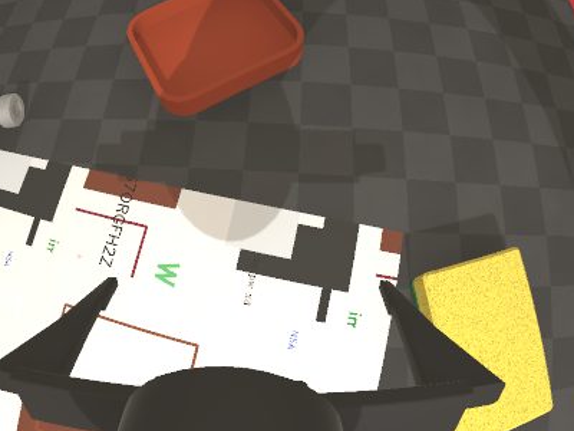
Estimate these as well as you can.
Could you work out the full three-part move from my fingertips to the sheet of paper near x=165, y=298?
Left: 4.9 centimeters, down: 4.5 centimeters, forward: 4.6 centimeters.
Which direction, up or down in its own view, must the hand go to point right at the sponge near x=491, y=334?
Down.
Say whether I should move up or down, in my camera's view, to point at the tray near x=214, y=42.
Up.
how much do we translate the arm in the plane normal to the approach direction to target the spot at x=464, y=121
Right: 14.3 centimeters, up: 4.3 centimeters.
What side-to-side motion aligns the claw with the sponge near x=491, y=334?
Right: 12.8 centimeters.
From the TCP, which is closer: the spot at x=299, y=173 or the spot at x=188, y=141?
The spot at x=299, y=173.
